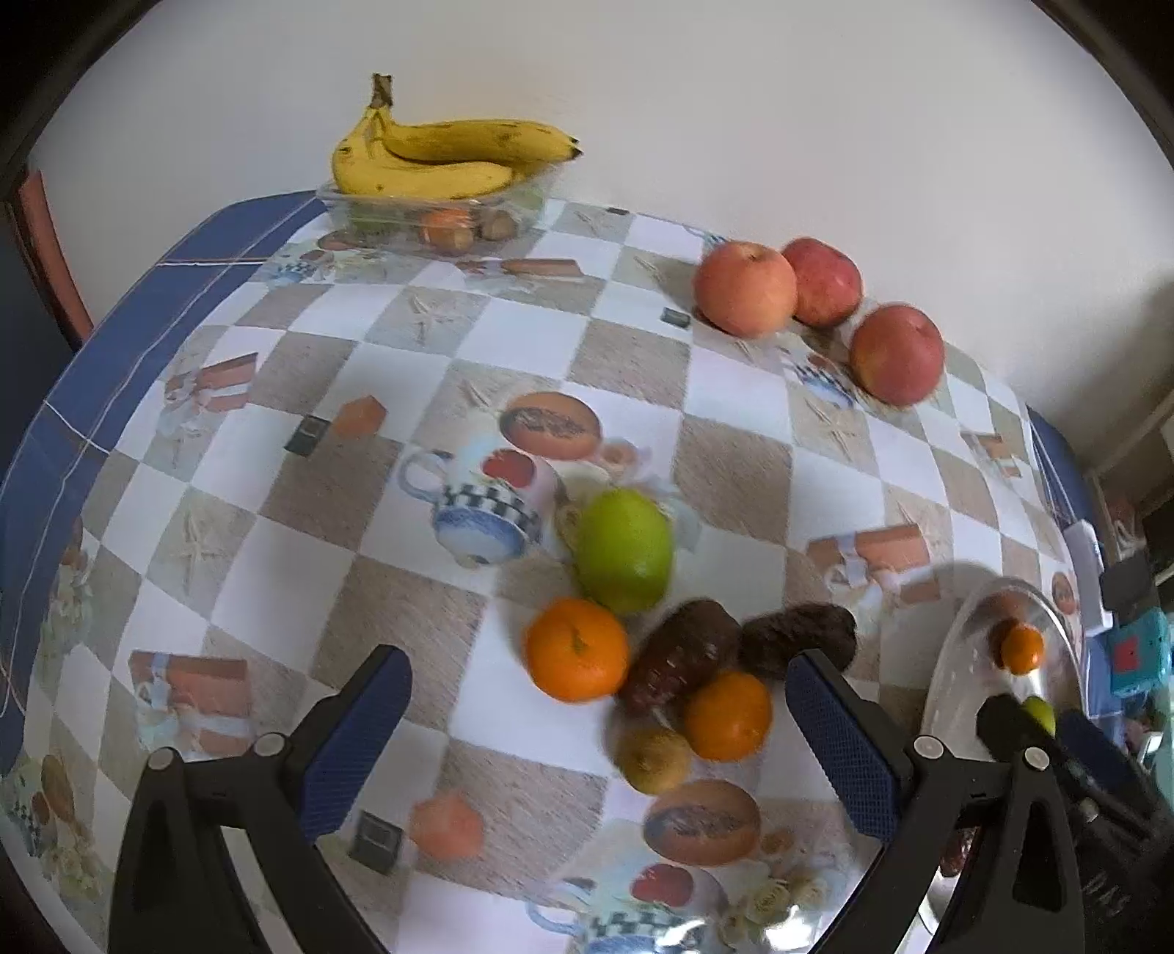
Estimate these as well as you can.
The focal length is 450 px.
Q: Is the orange near 577,647 too wide for a parallel gripper with a 80 millimeters stroke?
(a) No (b) Yes
A: a
Q: If the green fruit near 625,534 had to go to where the orange near 577,647 is, what would the move be in the camera's left/right, up/down and forward/back directions?
(a) 18 millimeters to the left, 38 millimeters up and 19 millimeters back (b) 18 millimeters to the left, 38 millimeters down and 19 millimeters back
A: b
